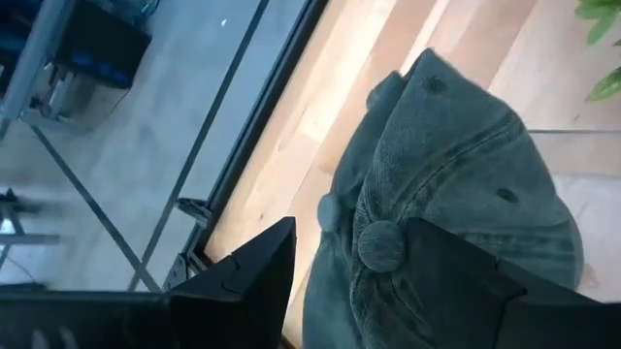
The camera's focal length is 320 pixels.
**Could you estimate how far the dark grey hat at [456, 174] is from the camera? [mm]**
Roughly 117 mm.

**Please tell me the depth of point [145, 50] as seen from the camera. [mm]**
Roughly 2397 mm.

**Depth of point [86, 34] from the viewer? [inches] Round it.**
Roughly 84 in.

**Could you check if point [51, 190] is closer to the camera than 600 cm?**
Yes.

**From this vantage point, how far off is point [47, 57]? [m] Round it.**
Roughly 2.16 m.

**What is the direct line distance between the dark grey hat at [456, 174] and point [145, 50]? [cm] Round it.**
Roughly 283 cm.

